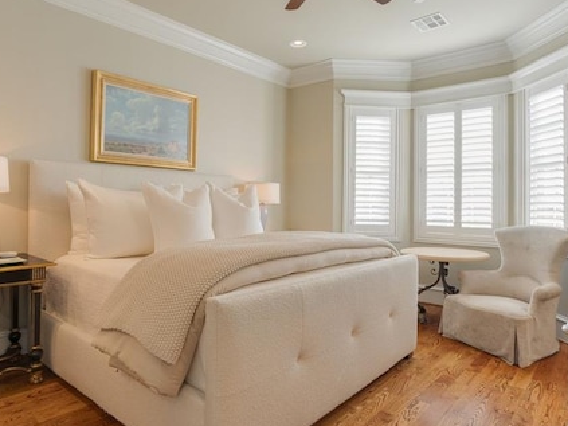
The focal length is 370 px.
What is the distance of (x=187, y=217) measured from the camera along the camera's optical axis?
2.52m

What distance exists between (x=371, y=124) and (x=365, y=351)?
303 centimetres

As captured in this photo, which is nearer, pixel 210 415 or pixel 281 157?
pixel 210 415

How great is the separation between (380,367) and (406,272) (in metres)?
0.63

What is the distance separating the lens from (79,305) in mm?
2168

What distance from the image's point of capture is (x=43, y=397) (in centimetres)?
212

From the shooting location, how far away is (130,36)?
3230mm

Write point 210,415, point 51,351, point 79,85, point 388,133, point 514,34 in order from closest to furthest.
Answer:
point 210,415 < point 51,351 < point 79,85 < point 514,34 < point 388,133

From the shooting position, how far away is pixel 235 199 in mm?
3080

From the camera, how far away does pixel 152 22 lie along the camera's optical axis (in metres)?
3.30

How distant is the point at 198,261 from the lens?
152 cm

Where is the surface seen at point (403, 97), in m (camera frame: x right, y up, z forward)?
(1.42, 1.38, 4.39)

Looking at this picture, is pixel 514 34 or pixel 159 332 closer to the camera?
pixel 159 332

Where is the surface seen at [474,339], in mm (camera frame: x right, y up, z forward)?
(1464, -966, 2894)

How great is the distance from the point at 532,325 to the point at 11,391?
11.1ft

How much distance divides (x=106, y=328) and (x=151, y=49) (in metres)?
2.71

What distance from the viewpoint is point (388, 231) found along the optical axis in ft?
14.5

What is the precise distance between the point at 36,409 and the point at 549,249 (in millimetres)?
3646

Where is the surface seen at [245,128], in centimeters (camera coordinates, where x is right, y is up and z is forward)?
(-45, 99, 429)

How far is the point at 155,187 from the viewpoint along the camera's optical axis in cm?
257

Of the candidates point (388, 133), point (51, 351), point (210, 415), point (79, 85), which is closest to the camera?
point (210, 415)

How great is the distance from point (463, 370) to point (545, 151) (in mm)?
2222

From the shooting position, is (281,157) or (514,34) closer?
(514,34)
